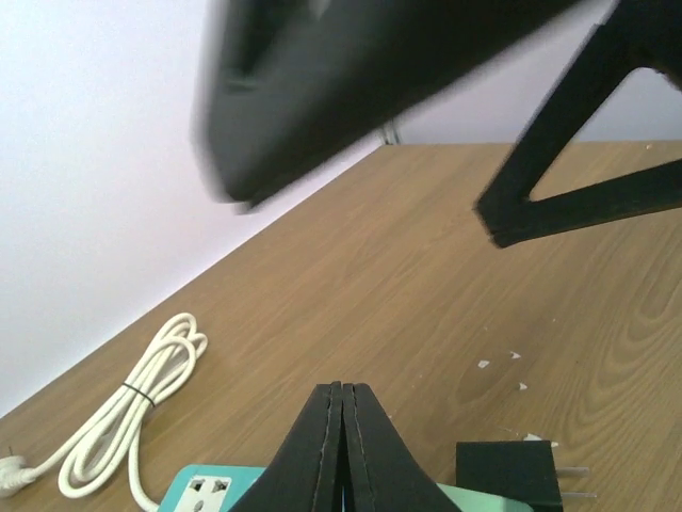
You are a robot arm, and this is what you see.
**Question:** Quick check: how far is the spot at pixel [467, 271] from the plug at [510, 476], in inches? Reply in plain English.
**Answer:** Measured point to point, the spot at pixel [467, 271] and the plug at [510, 476] are 8.4 in apart.

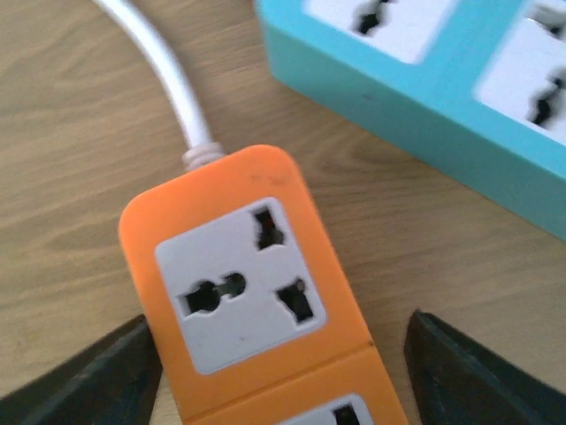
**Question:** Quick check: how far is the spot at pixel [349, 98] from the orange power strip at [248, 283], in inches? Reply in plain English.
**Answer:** Measured point to point, the spot at pixel [349, 98] and the orange power strip at [248, 283] are 2.5 in apart.

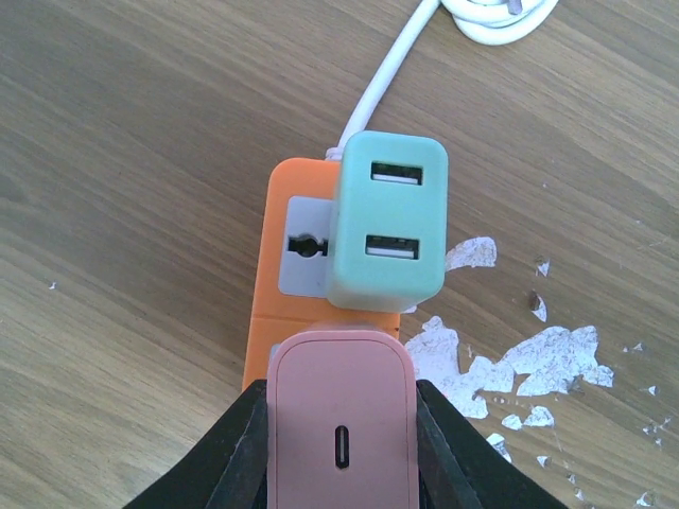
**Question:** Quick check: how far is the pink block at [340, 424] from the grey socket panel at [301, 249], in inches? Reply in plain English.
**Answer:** Measured point to point, the pink block at [340, 424] and the grey socket panel at [301, 249] are 2.6 in apart.

